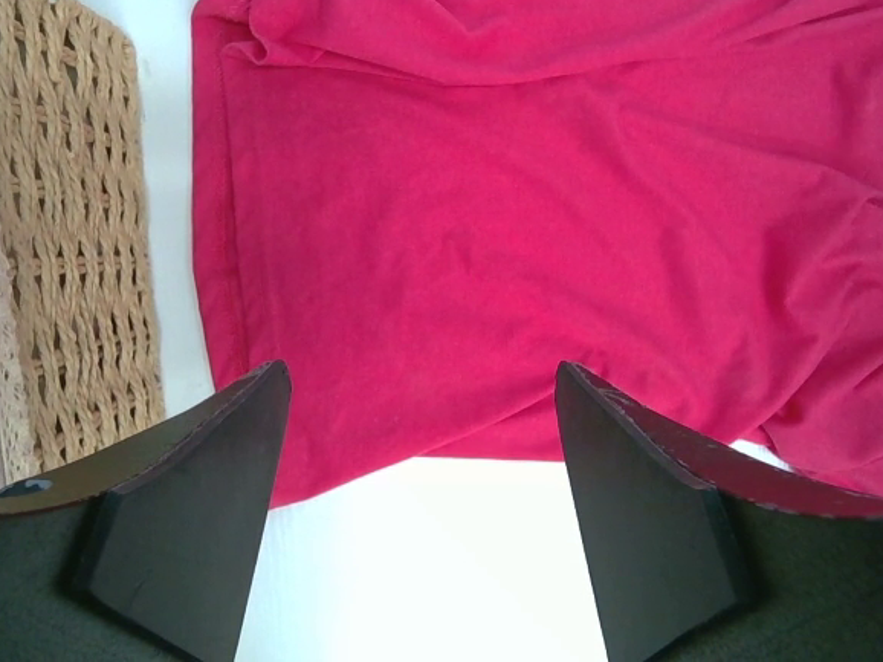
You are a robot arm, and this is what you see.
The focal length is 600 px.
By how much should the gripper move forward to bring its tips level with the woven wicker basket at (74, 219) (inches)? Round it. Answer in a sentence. Counting only the direction the gripper points, the woven wicker basket at (74, 219) is ahead of the jaw tips by 5 in.
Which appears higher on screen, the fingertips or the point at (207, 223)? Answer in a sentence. In the photo, the point at (207, 223) appears higher than the fingertips.
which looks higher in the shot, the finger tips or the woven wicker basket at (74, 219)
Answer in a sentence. In the shot, the woven wicker basket at (74, 219) appears higher than the finger tips.
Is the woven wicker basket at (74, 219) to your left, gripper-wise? yes
